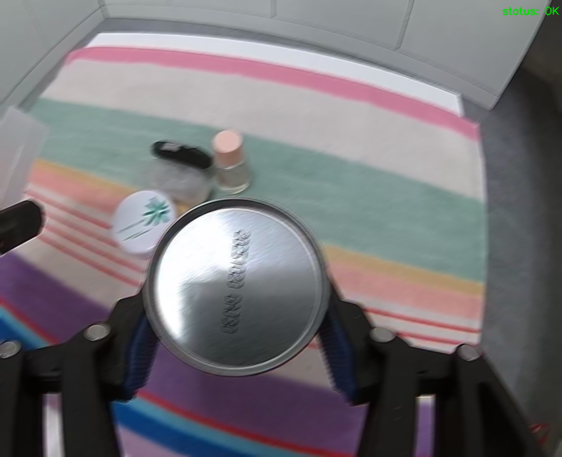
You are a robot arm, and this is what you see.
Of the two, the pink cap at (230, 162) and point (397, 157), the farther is point (397, 157).
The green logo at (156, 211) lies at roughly 0.23 metres from the camera.
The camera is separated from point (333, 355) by 0.09 metres.
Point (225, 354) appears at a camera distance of 0.08 metres.
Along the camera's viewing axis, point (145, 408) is 0.19 metres out.
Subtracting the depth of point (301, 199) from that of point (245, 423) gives -0.07 metres.
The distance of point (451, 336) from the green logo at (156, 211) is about 0.27 metres.
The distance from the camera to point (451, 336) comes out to 0.22 metres.
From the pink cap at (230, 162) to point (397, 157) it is 0.17 metres.
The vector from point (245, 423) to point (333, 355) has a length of 0.15 metres.
